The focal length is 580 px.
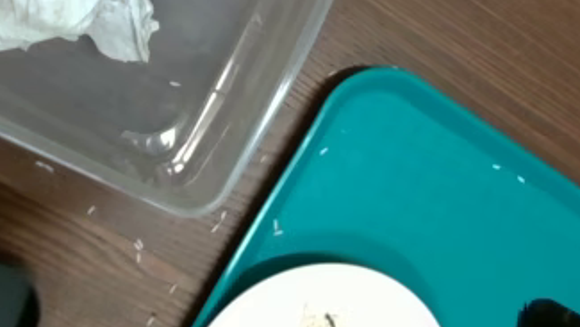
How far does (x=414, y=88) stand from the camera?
0.389 meters

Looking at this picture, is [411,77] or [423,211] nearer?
[411,77]

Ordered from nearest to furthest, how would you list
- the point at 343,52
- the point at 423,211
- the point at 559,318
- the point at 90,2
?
the point at 559,318, the point at 90,2, the point at 343,52, the point at 423,211

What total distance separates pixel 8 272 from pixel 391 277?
24.6 centimetres

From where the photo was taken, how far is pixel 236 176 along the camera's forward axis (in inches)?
10.25

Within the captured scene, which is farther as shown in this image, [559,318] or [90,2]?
[90,2]

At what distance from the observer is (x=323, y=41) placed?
38.0 cm

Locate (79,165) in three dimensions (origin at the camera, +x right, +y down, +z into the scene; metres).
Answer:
(-0.097, 0.001, 0.260)

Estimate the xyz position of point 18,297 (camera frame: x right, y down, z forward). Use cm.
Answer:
(-15.9, 7.8, 33.4)

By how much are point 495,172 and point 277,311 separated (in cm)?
18.3

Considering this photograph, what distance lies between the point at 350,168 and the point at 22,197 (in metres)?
0.207

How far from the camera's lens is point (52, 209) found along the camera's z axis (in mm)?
338

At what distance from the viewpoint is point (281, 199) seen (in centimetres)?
37.7

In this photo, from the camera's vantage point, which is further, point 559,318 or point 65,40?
point 65,40

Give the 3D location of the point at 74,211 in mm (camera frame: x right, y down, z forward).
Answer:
(-130, 29, 342)

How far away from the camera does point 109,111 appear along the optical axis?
339mm

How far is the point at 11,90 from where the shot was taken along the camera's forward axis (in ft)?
1.049

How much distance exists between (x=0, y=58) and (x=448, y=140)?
295mm

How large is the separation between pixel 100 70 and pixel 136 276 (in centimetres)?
12.8

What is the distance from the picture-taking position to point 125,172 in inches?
13.61

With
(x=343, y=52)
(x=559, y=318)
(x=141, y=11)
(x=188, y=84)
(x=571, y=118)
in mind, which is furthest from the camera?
(x=571, y=118)

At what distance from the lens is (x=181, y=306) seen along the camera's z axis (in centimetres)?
36.8

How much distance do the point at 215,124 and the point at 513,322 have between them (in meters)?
0.263
